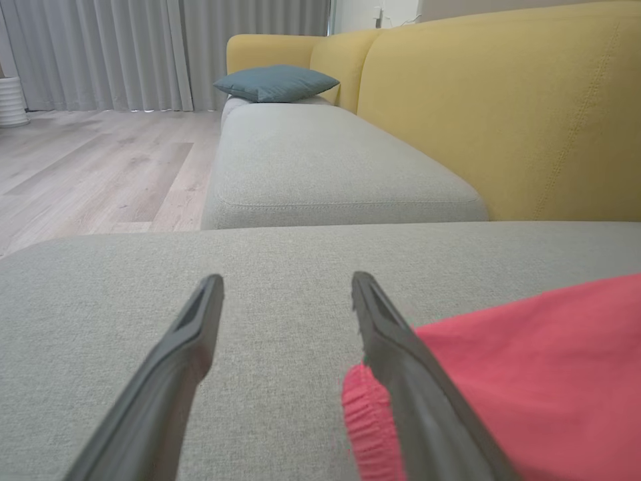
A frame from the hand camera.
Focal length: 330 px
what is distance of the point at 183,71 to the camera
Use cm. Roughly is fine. 317 centimetres from the camera.
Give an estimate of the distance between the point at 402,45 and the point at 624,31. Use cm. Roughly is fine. About 74 centimetres.
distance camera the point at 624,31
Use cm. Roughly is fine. 52 centimetres or so.
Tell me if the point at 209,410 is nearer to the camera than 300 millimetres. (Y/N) Y
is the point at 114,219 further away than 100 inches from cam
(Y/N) N
